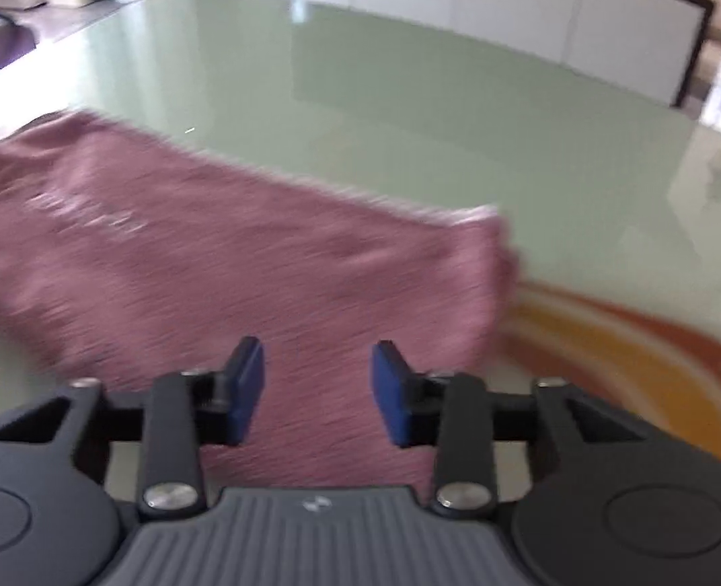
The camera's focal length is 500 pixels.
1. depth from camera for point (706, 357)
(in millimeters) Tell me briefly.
About 227 millimetres.
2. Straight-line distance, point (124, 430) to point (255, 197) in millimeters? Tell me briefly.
199 millimetres or so.
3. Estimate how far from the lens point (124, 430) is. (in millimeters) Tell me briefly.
Estimated at 85 millimetres.
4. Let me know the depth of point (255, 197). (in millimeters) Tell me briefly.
Maybe 267 millimetres.
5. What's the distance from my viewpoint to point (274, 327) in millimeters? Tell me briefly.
217 millimetres from the camera.
